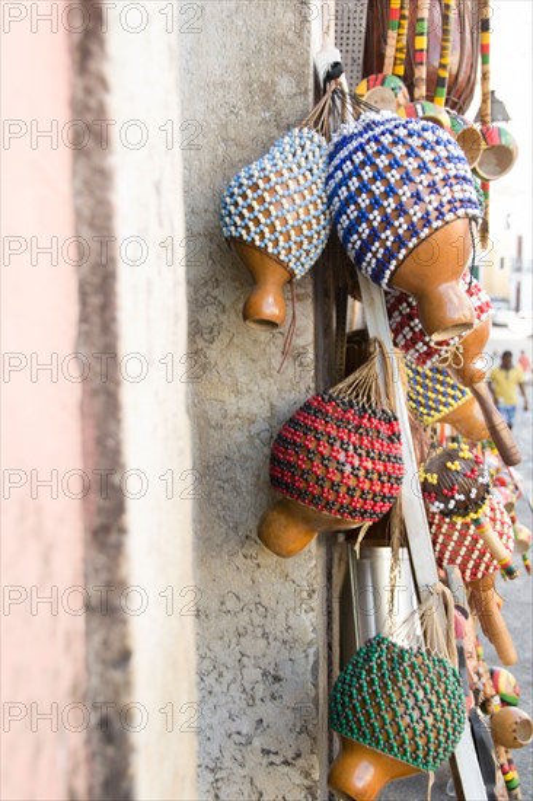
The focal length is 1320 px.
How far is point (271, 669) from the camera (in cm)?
180.7
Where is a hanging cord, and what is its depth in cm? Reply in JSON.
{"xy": [289, 331], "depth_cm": 176.8}
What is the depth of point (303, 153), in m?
1.663
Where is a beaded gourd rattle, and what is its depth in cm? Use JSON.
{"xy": [280, 214], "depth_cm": 164.0}
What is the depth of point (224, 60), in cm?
175.9
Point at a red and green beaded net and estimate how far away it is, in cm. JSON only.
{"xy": [342, 452], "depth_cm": 160.7}
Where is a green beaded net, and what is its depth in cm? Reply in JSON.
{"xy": [399, 704], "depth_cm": 161.6}
